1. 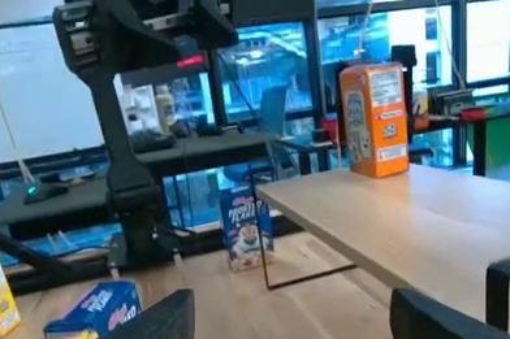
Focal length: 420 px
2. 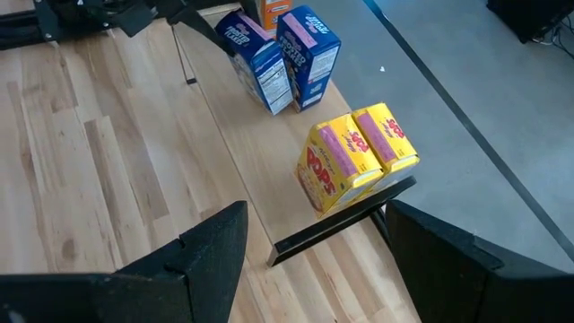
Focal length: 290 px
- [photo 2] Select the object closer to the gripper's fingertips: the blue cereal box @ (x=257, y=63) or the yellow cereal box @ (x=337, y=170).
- the yellow cereal box
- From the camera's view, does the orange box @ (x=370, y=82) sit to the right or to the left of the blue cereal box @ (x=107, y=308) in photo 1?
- right
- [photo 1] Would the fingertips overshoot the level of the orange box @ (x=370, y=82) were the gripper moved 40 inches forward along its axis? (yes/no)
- yes
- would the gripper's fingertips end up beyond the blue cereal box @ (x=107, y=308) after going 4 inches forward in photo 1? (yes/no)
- no
